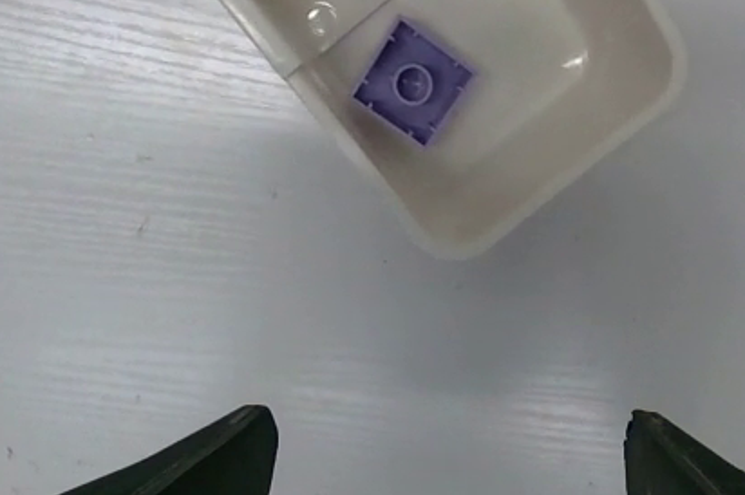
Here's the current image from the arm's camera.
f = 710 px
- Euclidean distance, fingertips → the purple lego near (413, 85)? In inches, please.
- 5.5 in
